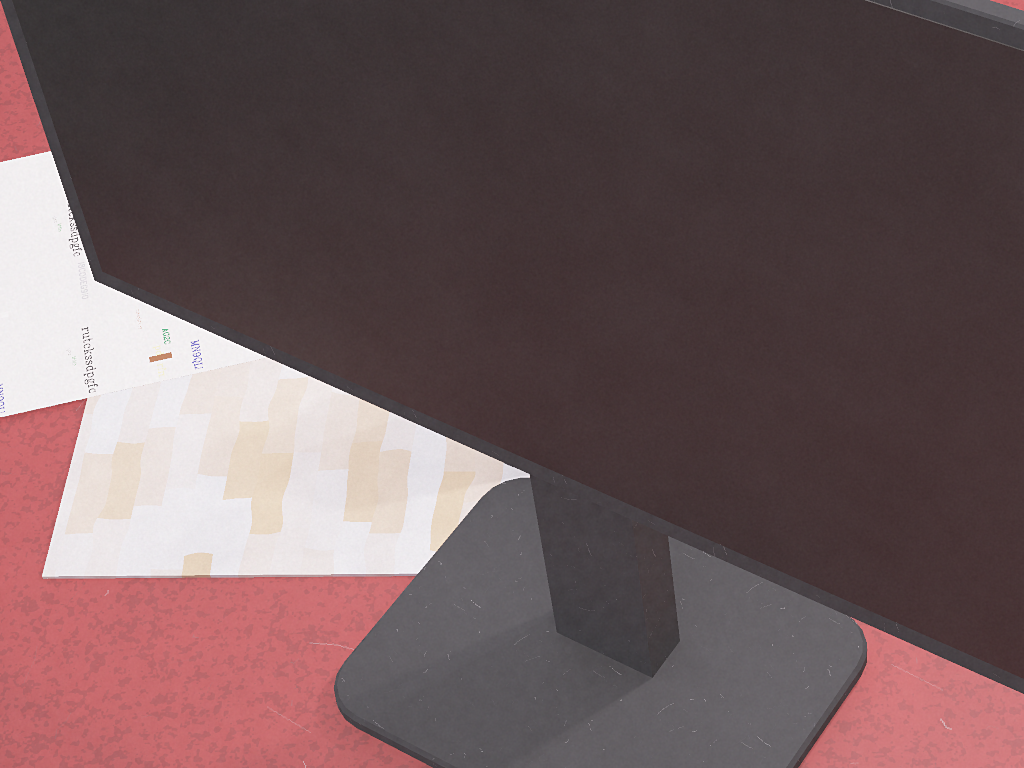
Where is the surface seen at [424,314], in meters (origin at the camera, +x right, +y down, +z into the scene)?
(-0.038, -0.030, 1.100)

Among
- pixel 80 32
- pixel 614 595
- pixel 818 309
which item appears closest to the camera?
pixel 818 309

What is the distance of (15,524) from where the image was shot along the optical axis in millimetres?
1352

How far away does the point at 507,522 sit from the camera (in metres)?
1.299

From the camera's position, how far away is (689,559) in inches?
49.97

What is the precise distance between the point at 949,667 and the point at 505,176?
1.236 ft

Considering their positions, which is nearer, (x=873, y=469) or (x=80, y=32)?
(x=873, y=469)

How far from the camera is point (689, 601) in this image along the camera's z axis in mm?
1252

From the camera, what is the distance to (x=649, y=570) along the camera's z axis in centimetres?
117.3

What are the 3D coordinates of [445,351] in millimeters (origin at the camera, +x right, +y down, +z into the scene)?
(-29, -14, 1111)

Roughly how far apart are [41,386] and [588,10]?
0.604m

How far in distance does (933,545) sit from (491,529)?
346mm

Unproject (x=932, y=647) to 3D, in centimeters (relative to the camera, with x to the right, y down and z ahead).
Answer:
(17.2, 10.8, 104.8)

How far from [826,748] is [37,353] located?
0.509 metres

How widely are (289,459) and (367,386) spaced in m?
0.198

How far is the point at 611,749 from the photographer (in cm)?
119.9

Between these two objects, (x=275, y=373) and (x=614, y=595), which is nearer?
(x=614, y=595)

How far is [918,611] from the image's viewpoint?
1035mm

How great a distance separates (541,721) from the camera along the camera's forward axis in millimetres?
1214

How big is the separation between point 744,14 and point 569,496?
1.147 ft

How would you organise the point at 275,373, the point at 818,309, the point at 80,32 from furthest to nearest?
the point at 275,373, the point at 80,32, the point at 818,309

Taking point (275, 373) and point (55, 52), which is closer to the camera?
point (55, 52)

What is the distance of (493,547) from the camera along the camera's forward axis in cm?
128.9
